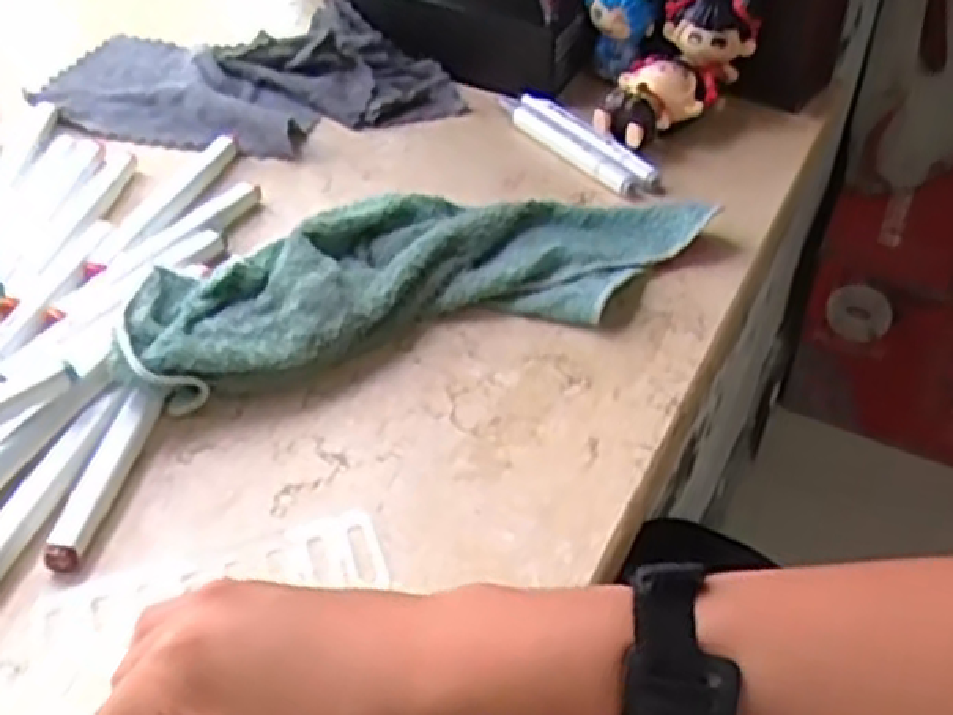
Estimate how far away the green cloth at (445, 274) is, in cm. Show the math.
Edges: (113, 344), (717, 212)
Real size ~ 35.8 cm
Size in the image = sqrt((717 - 113)**2 + (344 - 212)**2) = 618 px
Focal length ~ 1080 px
Depth = focal length * real size / size in the image = 1080 * 35.8 / 618 = 62.6 cm
